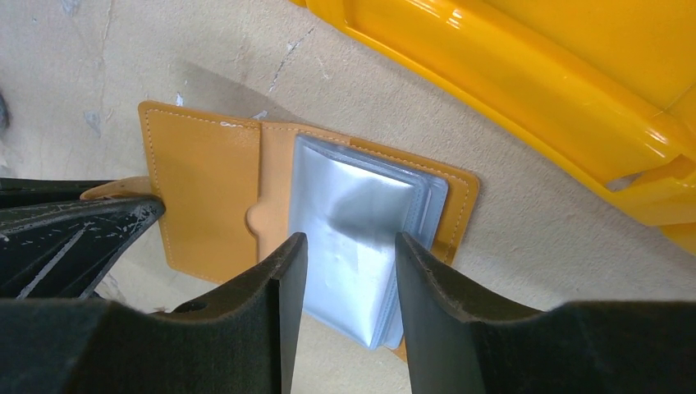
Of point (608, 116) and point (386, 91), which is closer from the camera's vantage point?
point (608, 116)

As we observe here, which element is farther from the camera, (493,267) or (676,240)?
(493,267)

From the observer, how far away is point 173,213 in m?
0.188

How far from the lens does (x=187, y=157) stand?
171 millimetres

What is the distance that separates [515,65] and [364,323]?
5.31 inches

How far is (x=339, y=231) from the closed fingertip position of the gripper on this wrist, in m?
0.016

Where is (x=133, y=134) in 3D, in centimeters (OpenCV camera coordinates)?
(-13.7, -4.3, 21.9)

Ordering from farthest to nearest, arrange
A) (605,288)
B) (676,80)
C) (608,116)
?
(605,288), (676,80), (608,116)

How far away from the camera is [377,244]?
0.520ft

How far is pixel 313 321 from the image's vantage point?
0.704 feet

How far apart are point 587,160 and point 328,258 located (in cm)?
11.5

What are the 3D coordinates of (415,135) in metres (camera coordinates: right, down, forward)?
(0.025, -0.028, 0.146)

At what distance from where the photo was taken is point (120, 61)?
200mm

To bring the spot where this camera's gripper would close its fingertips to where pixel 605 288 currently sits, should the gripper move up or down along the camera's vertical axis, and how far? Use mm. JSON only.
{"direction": "down", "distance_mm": 18}

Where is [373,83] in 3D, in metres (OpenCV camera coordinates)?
(0.007, -0.049, 0.145)

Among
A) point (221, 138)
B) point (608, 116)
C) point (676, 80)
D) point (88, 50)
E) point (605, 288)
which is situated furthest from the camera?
point (88, 50)

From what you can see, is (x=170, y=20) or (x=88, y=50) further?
(x=88, y=50)

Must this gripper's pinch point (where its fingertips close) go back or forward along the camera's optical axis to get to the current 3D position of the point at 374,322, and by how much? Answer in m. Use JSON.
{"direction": "forward", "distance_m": 0.024}

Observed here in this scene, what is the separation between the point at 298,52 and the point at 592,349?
152 mm

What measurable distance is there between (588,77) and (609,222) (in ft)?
0.226

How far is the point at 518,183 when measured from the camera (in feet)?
0.448

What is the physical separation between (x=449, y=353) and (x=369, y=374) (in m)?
0.165

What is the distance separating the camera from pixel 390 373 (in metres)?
0.205

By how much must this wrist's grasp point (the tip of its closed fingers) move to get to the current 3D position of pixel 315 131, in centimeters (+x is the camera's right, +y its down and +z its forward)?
(-1.6, -4.8, 1.2)

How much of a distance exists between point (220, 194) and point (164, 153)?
0.033 metres

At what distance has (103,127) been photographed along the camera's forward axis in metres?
0.229

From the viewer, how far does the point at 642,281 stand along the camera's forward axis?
13.1 cm
